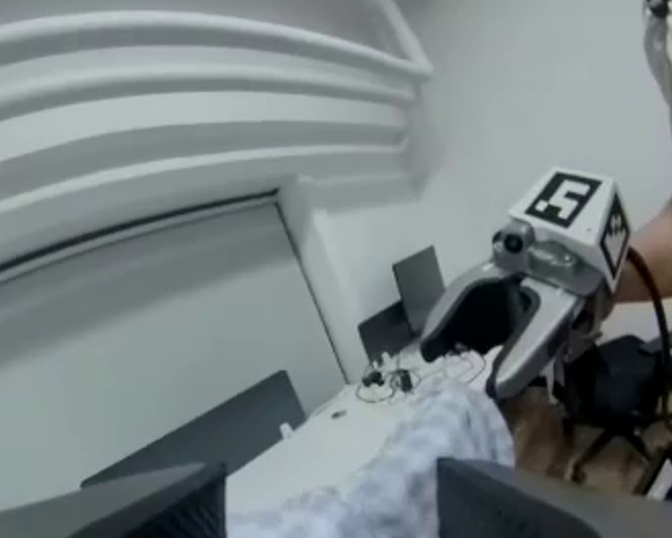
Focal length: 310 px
distance from camera to point 505,101? Roughly 1.57 metres.
distance from camera to point 178,219? Roughly 1.26 metres.
distance from camera to point 397,365? Roughly 1.40 metres.
distance from camera to point 74,252? Roughly 0.98 metres.
